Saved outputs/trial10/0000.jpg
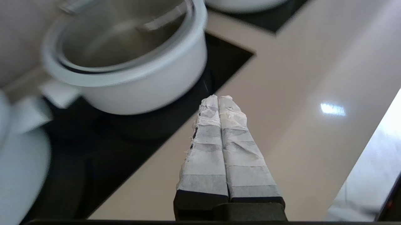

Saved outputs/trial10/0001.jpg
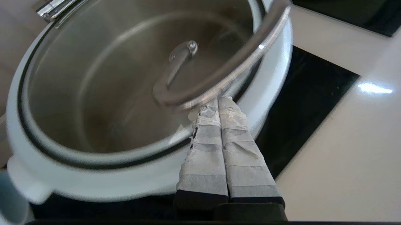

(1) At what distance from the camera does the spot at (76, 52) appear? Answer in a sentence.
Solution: The spot at (76, 52) sits about 0.341 m away.
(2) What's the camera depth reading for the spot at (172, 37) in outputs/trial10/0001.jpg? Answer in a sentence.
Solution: The depth is 0.360 m.
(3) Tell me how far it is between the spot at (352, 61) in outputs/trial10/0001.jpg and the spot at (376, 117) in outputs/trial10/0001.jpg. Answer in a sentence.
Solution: I'd say 0.097 m.
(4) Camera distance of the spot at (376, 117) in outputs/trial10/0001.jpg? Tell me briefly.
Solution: 0.286 m.
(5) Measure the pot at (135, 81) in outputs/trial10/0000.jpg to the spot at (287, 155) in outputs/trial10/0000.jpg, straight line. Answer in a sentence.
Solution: That's roughly 0.300 m.
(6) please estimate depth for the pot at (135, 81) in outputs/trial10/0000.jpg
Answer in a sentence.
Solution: The pot at (135, 81) in outputs/trial10/0000.jpg sits about 0.367 m away.
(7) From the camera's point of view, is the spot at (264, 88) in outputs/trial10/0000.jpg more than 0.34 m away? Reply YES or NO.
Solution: YES
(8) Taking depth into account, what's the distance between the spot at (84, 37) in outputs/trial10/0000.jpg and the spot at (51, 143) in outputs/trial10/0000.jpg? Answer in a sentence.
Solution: That's roughly 0.267 m.
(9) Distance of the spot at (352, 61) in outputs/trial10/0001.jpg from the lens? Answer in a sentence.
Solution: I'd say 0.325 m.
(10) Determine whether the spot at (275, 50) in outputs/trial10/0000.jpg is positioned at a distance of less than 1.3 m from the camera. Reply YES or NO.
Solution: YES
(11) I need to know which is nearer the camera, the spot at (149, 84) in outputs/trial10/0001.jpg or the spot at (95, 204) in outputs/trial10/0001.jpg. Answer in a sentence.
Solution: That's the spot at (95, 204) in outputs/trial10/0001.jpg.
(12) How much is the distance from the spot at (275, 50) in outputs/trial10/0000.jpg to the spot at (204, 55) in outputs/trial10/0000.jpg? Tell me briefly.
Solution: About 0.200 m.
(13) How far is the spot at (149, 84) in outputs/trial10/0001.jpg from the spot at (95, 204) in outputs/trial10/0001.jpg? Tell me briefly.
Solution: About 0.207 m, straight-line.
